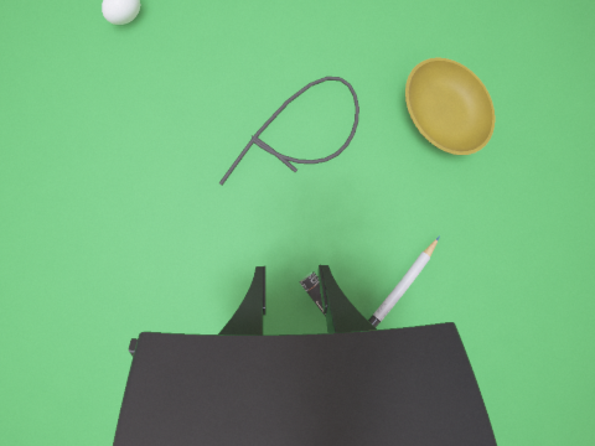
Can you measure the surface at (367, 136) to the pen at (403, 285)? Approx. 127 millimeters
Give the depth of the pen at (403, 285) relative to the camera. Approx. 259 millimeters
Order the surface at (534, 66) and the ball at (120, 10) by distance to the camera: which is closest? The ball at (120, 10)
What distance is there between the ball at (120, 10) and the surface at (534, 66)? Approx. 441 millimeters
Distance, the bowl at (450, 105) to the surface at (267, 211)? Approx. 194 millimeters
How far from the camera would you say the surface at (441, 207) is? Approx. 272 millimeters
What depth does the camera see the bowl at (450, 105) at? Approx. 272 millimeters
